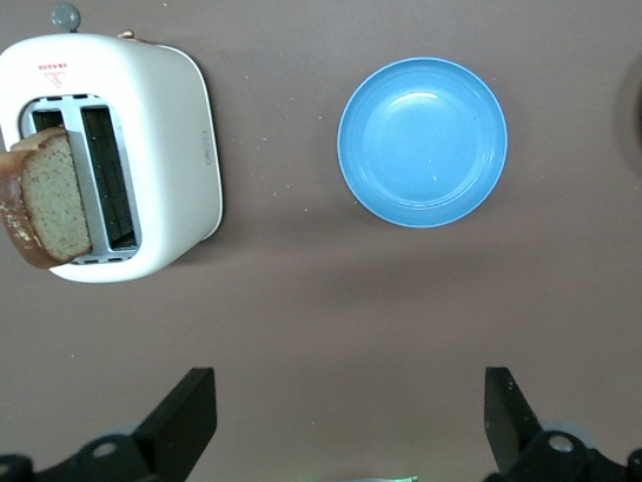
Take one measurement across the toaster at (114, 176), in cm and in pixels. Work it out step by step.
True size ~ 21.4 cm
Opposite edges: (91, 34), (132, 278)
Apparent size = sqrt((132 - 91)**2 + (278 - 34)**2) = 247 px
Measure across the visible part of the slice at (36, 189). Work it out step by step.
True size ~ 10.1 cm
Opposite edges: (26, 139), (53, 265)
Apparent size = sqrt((53 - 26)**2 + (265 - 139)**2) = 129 px
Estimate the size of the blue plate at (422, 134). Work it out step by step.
True size ~ 19.7 cm
Opposite edges: (338, 142), (507, 142)
Apparent size = 507 - 338 = 169 px
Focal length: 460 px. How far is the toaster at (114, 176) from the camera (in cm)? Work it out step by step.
Distance from the camera = focal length * true size / apparent size = 460 * 21.4 / 247 = 39.9 cm
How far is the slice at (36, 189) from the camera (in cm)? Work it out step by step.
Distance from the camera = focal length * true size / apparent size = 460 * 10.1 / 129 = 36.0 cm
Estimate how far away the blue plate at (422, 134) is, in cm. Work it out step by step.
Distance from the camera = focal length * true size / apparent size = 460 * 19.7 / 169 = 53.6 cm
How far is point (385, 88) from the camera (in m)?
0.527
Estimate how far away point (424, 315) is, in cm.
60.4
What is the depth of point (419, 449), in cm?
65.0
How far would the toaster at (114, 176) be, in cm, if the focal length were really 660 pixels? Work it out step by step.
Distance from the camera = focal length * true size / apparent size = 660 * 21.4 / 247 = 57.2 cm
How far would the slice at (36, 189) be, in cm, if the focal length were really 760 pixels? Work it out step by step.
Distance from the camera = focal length * true size / apparent size = 760 * 10.1 / 129 = 59.5 cm
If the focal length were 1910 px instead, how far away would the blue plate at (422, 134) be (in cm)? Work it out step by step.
Distance from the camera = focal length * true size / apparent size = 1910 * 19.7 / 169 = 222.6 cm
